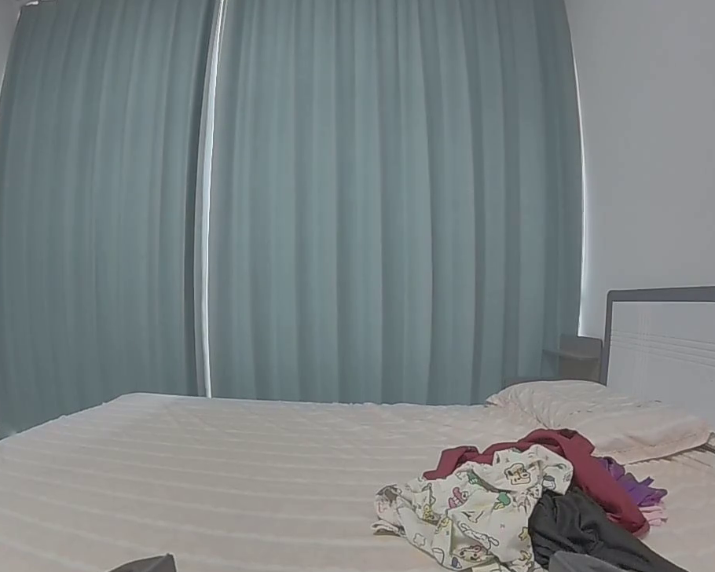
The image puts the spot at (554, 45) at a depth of 1.84 m.
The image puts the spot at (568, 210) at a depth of 1.81 m.
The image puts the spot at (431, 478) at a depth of 0.73 m.
